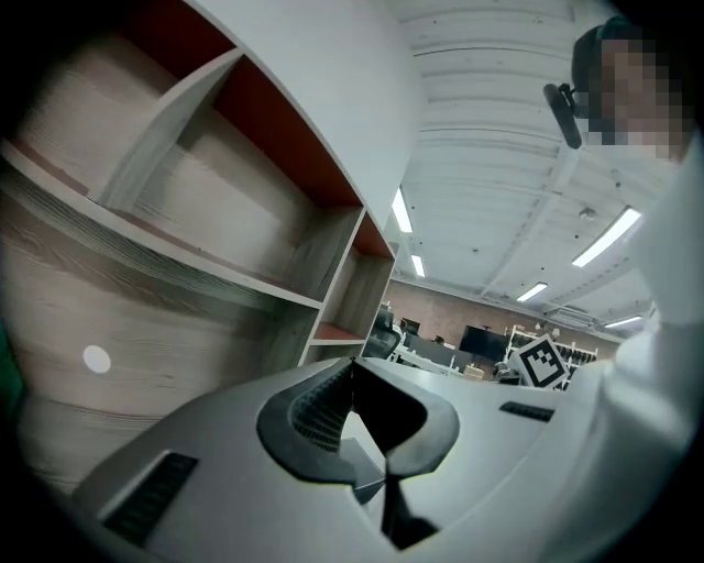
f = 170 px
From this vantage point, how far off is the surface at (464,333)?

~3.937 m.

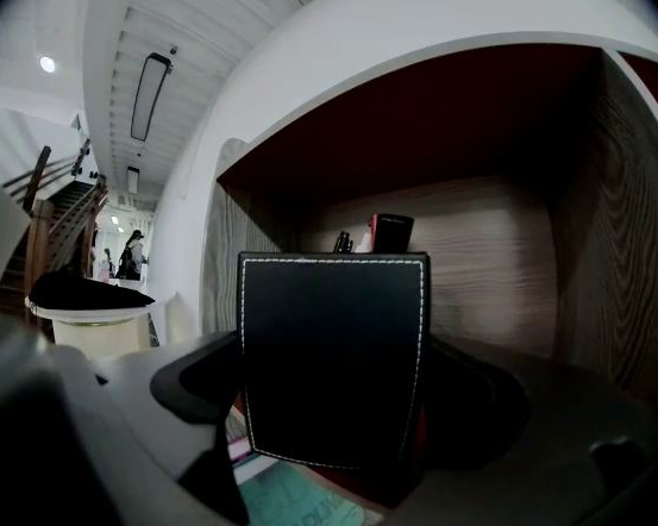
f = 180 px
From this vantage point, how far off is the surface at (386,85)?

~0.064 m.

